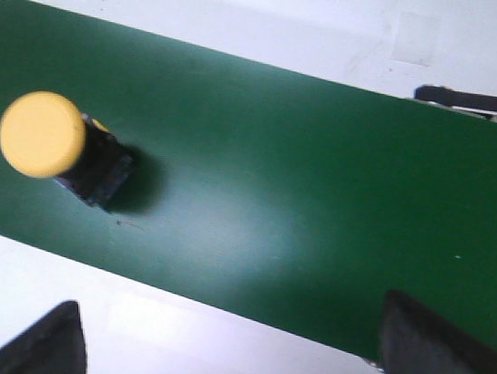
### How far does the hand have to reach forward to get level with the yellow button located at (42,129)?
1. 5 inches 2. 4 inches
2

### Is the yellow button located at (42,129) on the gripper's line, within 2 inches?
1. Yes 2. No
2

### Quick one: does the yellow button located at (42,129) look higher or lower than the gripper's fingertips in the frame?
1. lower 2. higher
2

